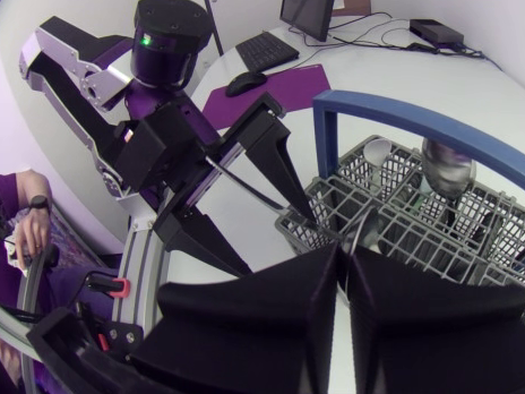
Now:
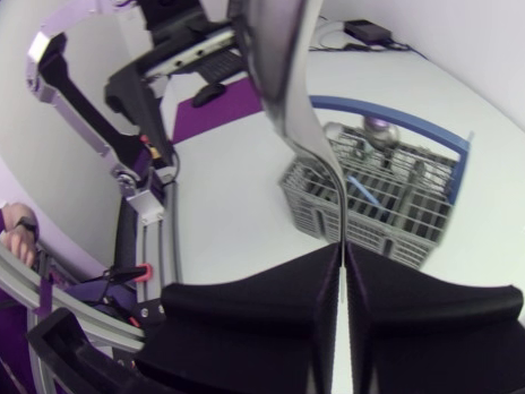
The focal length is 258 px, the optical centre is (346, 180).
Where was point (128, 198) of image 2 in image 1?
[116, 198]
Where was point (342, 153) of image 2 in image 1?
[384, 189]
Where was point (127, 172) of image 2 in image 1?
[109, 171]
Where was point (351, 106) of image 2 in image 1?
[410, 121]
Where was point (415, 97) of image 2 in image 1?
[490, 116]
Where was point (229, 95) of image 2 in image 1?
[267, 87]
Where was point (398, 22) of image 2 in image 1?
[471, 25]
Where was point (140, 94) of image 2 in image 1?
moved
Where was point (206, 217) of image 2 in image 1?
hidden
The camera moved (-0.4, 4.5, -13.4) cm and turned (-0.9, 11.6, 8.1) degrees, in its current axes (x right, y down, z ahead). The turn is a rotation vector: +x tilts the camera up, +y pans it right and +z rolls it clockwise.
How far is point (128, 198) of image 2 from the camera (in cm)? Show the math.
In image 1: (116, 198)
Lens distortion: too large to triangulate
Estimated depth ≈ 34.1 cm
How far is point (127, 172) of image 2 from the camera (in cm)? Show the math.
In image 1: (109, 171)
Lens distortion: too large to triangulate
Estimated depth ≈ 31.1 cm
